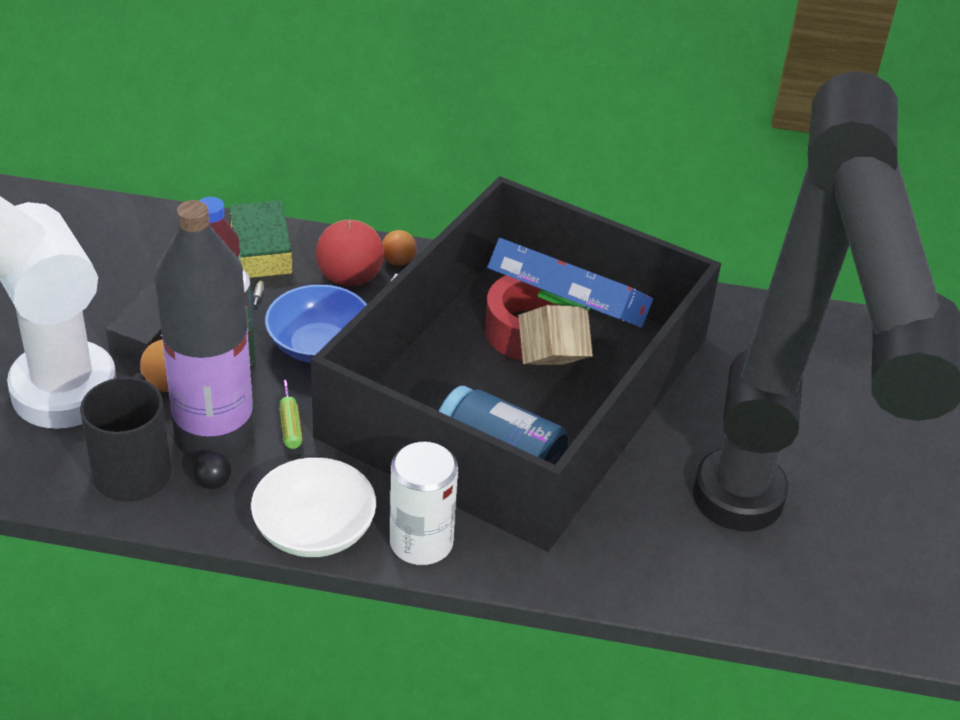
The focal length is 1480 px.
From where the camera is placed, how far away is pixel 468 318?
1.81 meters

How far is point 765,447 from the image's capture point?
1502 mm

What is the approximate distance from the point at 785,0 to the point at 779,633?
9.177 feet

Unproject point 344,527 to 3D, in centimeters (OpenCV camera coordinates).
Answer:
(-14.2, 17.6, 155.4)

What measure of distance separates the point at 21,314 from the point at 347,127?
195.5 cm

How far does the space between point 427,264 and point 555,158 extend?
169.2 cm

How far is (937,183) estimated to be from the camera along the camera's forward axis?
336.7 cm

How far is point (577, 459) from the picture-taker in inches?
59.33

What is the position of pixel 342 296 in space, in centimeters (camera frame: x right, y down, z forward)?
(-16.5, -7.6, 178.2)

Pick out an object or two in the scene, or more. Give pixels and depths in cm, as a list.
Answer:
- box (570, 282): 162.5 cm
- sponge (262, 238): 184.1 cm

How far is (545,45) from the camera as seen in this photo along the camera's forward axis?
3.71 m

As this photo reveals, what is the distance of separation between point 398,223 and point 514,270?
1529 mm

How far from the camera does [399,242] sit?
6.065 feet

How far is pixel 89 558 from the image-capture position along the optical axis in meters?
2.45

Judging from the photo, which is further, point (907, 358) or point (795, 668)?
point (795, 668)

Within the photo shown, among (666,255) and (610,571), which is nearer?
(610,571)

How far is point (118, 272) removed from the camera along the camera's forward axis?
1841mm

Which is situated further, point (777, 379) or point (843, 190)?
point (777, 379)
